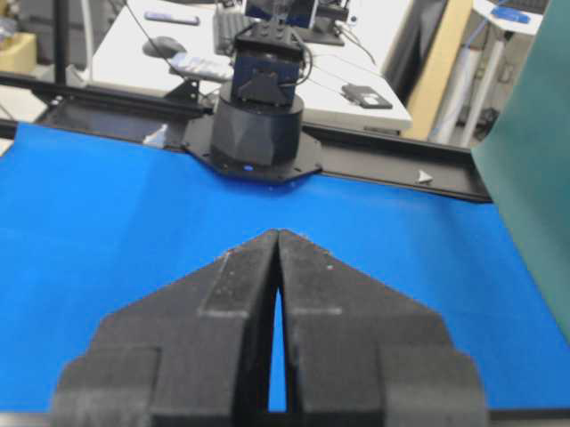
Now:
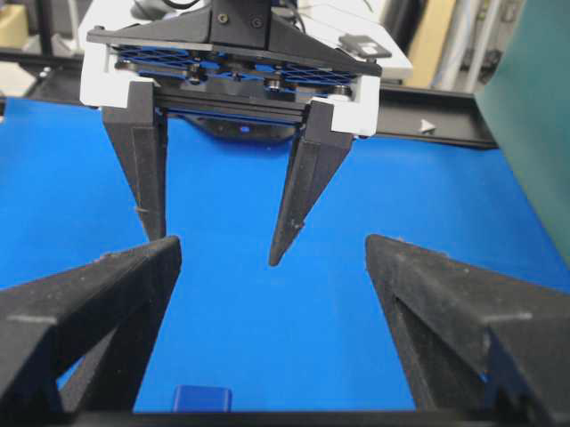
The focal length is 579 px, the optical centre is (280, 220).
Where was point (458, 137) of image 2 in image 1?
[453, 189]
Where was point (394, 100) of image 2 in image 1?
[393, 149]
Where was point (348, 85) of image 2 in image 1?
moved
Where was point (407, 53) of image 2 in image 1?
[406, 106]
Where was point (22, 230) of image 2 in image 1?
[25, 252]
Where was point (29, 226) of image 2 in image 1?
[32, 248]
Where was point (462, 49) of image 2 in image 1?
[459, 105]
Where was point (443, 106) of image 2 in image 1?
[439, 159]
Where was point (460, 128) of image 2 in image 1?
[456, 181]
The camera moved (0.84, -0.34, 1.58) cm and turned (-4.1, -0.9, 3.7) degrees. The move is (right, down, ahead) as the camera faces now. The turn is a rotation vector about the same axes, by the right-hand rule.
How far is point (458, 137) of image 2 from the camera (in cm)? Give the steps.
In image 1: (453, 189)
Lens distortion: small
Without the rotation = (453, 189) rotated by (4.1, 0.9, -3.7) degrees = (460, 135)
Parallax in x = 460 − 458 = 2 px, too small to triangulate
Estimated depth ≈ 81.9 cm
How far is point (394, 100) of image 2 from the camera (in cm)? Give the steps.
In image 1: (393, 149)
Lens distortion: small
Without the rotation = (393, 149) rotated by (4.1, 0.9, -3.7) degrees = (398, 99)
Parallax in x = 398 − 394 = 4 px, too small to triangulate
Estimated depth ≈ 91.2 cm
